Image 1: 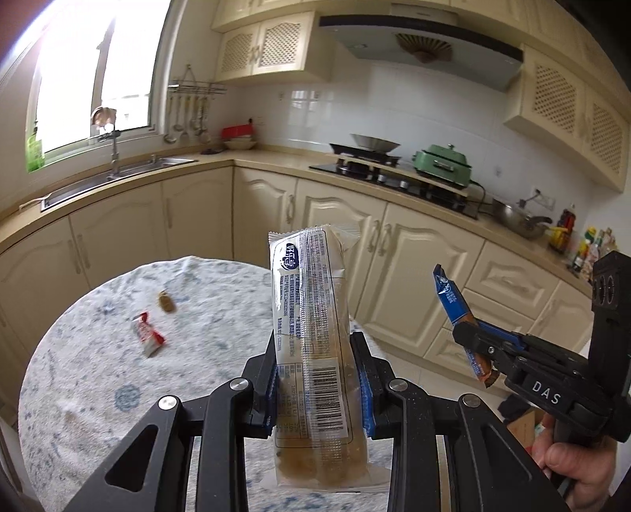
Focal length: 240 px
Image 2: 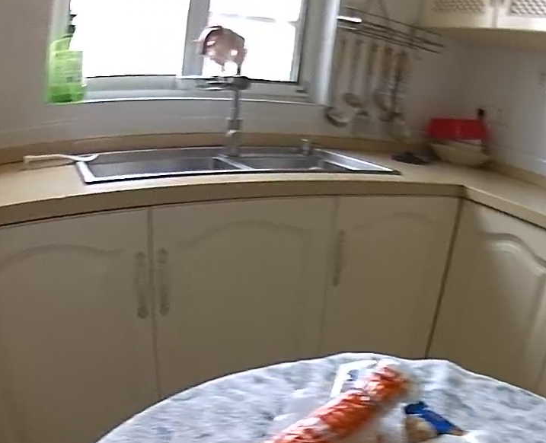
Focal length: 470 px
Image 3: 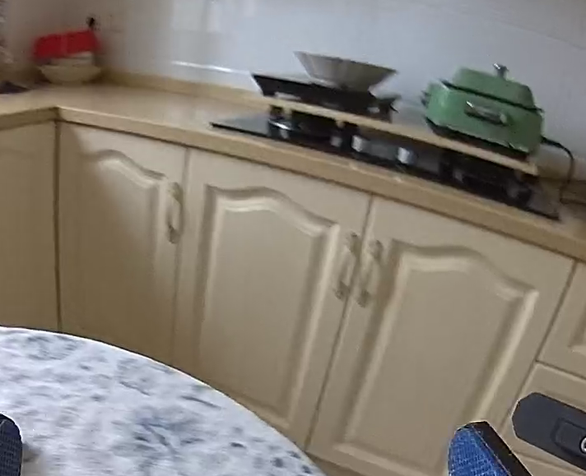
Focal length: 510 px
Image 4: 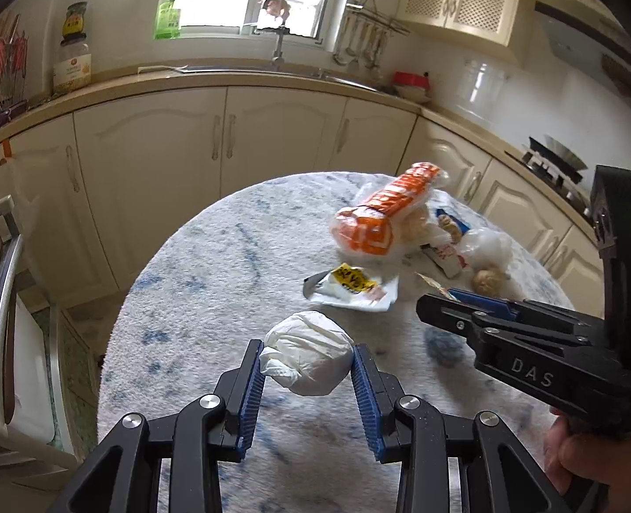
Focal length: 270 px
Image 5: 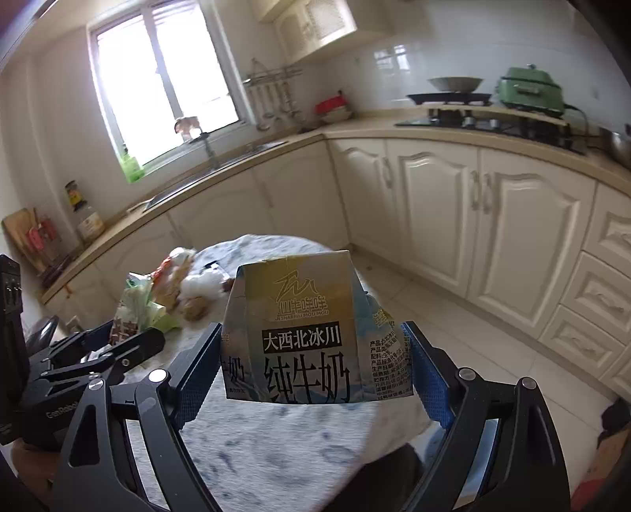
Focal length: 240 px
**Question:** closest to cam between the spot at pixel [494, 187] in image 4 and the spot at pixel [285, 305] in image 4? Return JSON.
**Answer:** {"answer": "spot at pixel [285, 305] in image 4"}

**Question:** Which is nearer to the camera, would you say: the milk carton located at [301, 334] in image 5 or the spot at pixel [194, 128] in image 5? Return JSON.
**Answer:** {"answer": "milk carton located at [301, 334] in image 5"}

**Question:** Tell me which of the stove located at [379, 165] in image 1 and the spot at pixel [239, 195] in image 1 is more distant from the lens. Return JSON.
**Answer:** {"answer": "spot at pixel [239, 195] in image 1"}

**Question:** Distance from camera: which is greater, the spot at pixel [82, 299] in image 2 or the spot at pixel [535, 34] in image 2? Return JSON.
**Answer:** {"answer": "spot at pixel [535, 34] in image 2"}

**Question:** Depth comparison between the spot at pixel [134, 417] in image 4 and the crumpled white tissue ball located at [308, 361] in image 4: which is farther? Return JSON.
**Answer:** {"answer": "crumpled white tissue ball located at [308, 361] in image 4"}

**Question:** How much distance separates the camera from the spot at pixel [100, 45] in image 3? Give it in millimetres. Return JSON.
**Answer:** {"answer_mm": 1776}

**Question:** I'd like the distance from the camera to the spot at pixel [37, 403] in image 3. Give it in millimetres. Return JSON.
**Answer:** {"answer_mm": 364}

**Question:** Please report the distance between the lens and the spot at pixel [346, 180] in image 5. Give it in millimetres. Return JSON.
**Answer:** {"answer_mm": 1225}

